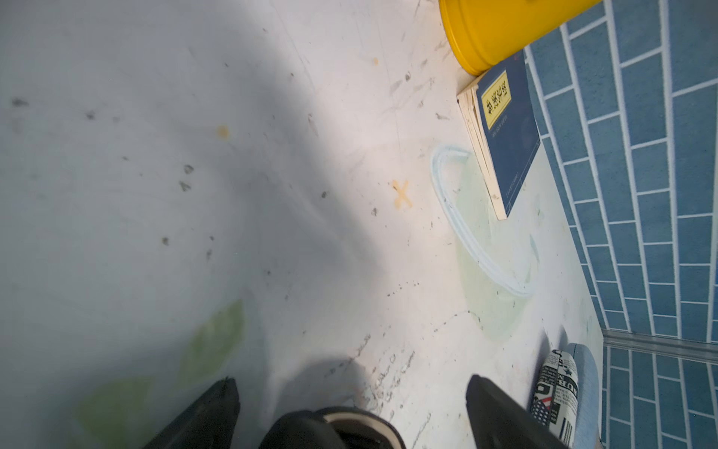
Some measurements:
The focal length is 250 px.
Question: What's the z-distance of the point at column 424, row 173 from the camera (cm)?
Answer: 19.2

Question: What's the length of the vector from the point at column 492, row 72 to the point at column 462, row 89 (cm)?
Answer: 4.3

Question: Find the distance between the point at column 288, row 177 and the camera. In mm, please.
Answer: 120

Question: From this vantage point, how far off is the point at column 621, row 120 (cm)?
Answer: 36.8

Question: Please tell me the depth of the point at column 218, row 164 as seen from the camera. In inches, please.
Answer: 3.9

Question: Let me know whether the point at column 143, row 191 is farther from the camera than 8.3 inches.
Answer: No

